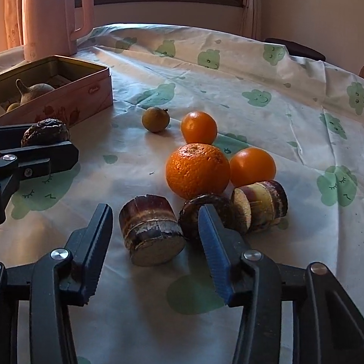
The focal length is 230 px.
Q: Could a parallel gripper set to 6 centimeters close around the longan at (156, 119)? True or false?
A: true
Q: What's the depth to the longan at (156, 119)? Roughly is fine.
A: Close to 0.23 meters.
